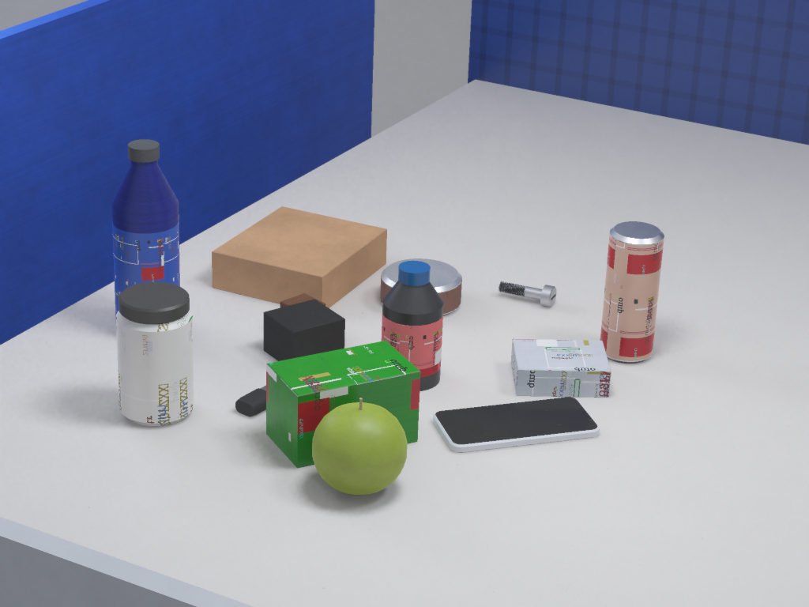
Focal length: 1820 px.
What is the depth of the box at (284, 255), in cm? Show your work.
Physical span ≈ 16.2 cm
Opposite edges: (225, 243), (372, 274)
Span in the image = sqrt((372 - 225)^2 + (274 - 243)^2) = 150 px
Distance = focal length * physical span / span in the image = 1820 * 16.2 / 150 = 196.6 cm
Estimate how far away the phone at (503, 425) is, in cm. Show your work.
Physical span ≈ 14.5 cm
Opposite edges: (440, 433), (590, 416)
Span in the image = sqrt((590 - 440)^2 + (433 - 416)^2) = 151 px
Distance = focal length * physical span / span in the image = 1820 * 14.5 / 151 = 174.8 cm
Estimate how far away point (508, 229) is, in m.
2.12
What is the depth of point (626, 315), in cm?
178.3
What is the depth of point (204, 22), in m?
2.31
